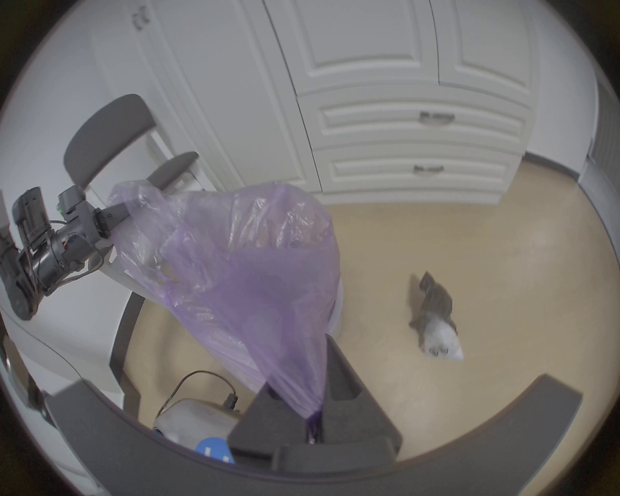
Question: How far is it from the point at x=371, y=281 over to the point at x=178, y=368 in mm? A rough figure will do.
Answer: About 776mm.

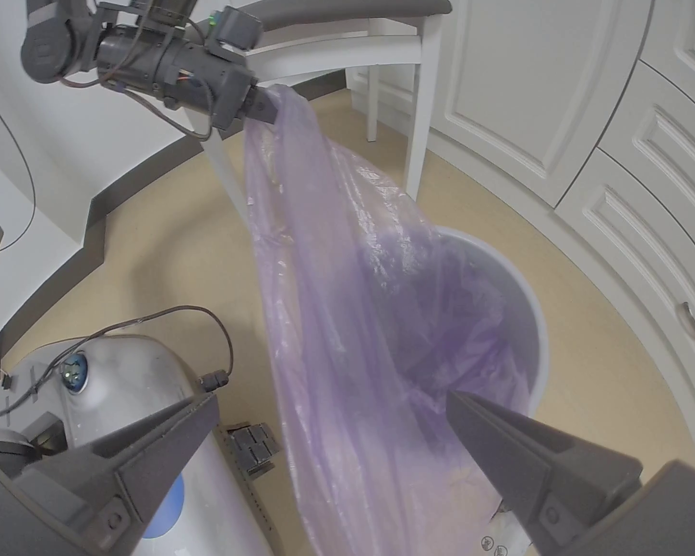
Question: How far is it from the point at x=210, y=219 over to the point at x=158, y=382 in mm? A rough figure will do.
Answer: About 547mm.

